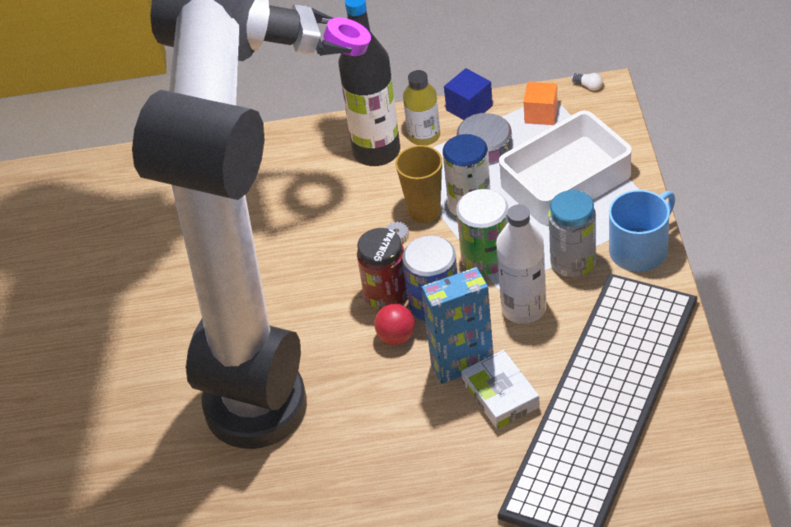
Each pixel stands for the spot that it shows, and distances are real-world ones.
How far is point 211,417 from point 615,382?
548 mm

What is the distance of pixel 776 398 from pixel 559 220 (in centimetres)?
106.3

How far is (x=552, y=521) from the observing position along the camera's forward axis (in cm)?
212.9

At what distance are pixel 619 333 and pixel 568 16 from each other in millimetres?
1811

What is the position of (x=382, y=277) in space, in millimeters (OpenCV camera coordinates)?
(-18, 20, 2349)

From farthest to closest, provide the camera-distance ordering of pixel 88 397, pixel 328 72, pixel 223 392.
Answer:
pixel 328 72 → pixel 88 397 → pixel 223 392

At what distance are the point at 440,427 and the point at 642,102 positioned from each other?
66.93 inches

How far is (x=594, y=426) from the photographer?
2219 mm

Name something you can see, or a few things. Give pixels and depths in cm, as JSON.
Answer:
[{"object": "block", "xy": [468, 95], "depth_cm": 261.1}, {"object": "ball", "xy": [394, 324], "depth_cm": 232.4}]

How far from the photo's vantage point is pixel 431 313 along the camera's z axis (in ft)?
7.232

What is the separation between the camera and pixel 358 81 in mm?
2468

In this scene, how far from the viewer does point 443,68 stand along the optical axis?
154.17 inches

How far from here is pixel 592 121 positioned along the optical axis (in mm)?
2555

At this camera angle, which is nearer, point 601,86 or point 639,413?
point 639,413

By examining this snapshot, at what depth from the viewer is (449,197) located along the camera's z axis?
2.490 metres

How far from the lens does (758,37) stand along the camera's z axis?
3.887 metres

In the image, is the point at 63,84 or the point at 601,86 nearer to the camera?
the point at 601,86

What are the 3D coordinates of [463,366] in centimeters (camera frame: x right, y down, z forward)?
(9.3, 14.2, 230.1)
